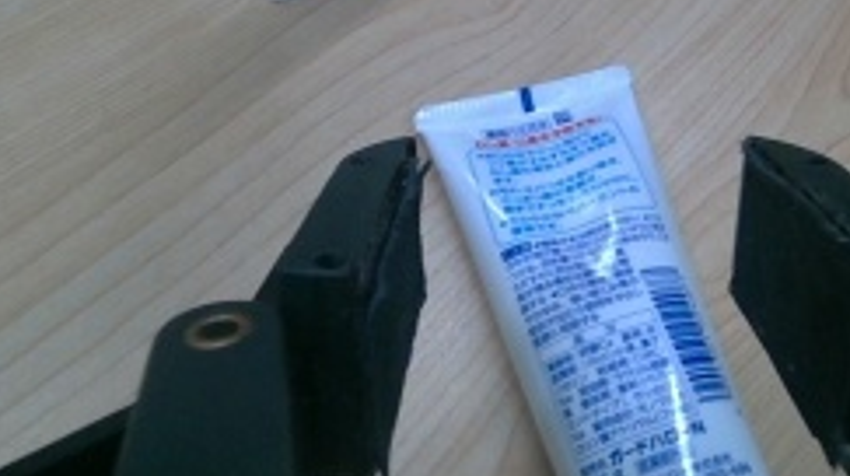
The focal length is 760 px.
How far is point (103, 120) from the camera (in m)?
0.207
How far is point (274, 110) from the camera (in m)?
0.212
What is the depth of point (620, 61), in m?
0.227
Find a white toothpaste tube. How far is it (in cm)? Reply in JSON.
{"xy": [543, 159], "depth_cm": 19.7}
